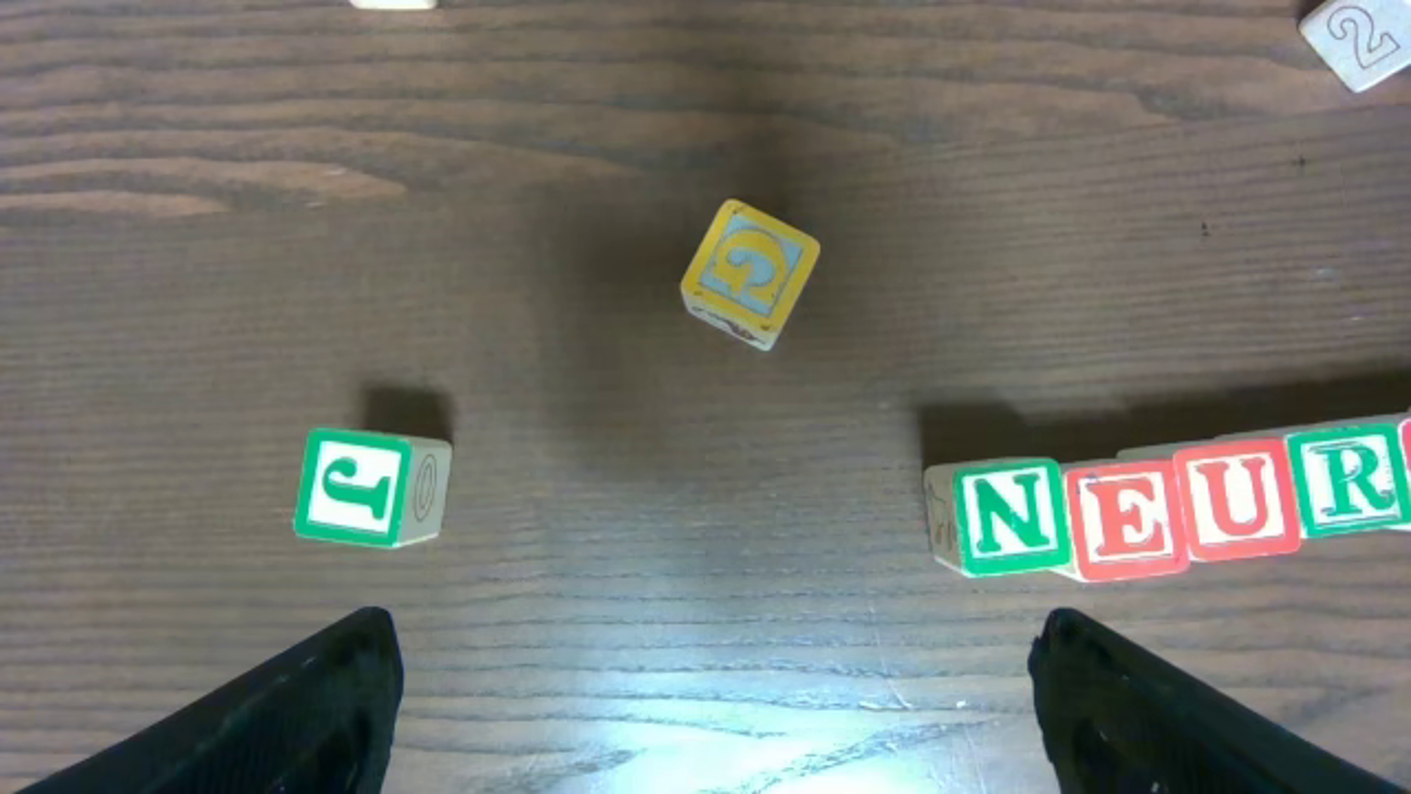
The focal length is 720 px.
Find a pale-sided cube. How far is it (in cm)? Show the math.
Position in the image: (375, 484)
Endpoints: (302, 481), (444, 497)
Span in pixels = √((444 − 302)² + (497 − 481)²) = 143 px
Actual span ≈ 3.9 cm
Depth = focal length × actual span ÷ span in pixels = 720 × 3.9 ÷ 143 = 19.6 cm
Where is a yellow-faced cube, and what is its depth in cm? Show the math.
Position in the image: (752, 265)
Endpoints: (721, 327), (775, 218)
Span in pixels = √((775 − 721)² + (327 − 218)²) = 122 px
Actual span ≈ 3.3 cm
Depth = focal length × actual span ÷ span in pixels = 720 × 3.3 ÷ 122 = 19.5 cm
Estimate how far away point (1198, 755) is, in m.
0.064
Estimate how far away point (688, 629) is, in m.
0.220
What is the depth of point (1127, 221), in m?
0.226
